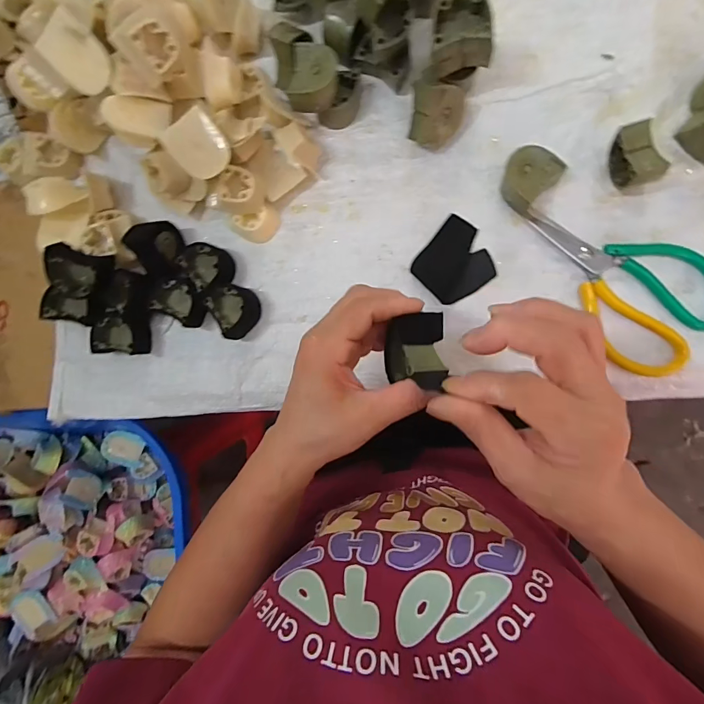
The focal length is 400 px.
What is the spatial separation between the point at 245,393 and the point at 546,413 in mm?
288

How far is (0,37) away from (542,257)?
1.813 ft

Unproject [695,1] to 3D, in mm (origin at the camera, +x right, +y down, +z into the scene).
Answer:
(292, -298, 343)

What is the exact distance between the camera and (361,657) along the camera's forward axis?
0.618 feet

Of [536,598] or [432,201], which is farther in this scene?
[432,201]

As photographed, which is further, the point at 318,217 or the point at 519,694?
the point at 318,217

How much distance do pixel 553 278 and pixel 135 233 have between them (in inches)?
14.90

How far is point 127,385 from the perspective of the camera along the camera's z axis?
1.359 ft

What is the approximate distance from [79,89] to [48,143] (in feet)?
0.320

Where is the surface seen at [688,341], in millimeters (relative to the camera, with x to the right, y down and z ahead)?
(295, -9, 353)

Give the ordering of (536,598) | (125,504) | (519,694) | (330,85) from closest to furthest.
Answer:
(519,694), (536,598), (330,85), (125,504)

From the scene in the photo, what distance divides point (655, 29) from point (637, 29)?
0.050 feet

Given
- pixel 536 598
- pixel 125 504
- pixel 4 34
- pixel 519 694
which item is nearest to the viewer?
pixel 519 694

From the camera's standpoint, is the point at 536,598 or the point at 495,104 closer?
the point at 536,598

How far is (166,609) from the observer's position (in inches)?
11.24

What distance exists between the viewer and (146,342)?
40.0 cm

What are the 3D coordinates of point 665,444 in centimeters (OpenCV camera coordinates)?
(76.2, 22.5, 98.1)

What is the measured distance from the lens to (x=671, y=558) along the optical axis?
0.791 ft

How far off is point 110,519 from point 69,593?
0.353 feet

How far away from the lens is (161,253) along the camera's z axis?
14.80 inches

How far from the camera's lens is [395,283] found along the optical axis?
376 mm

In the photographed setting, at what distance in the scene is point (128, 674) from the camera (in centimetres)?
24.8

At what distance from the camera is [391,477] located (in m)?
0.412
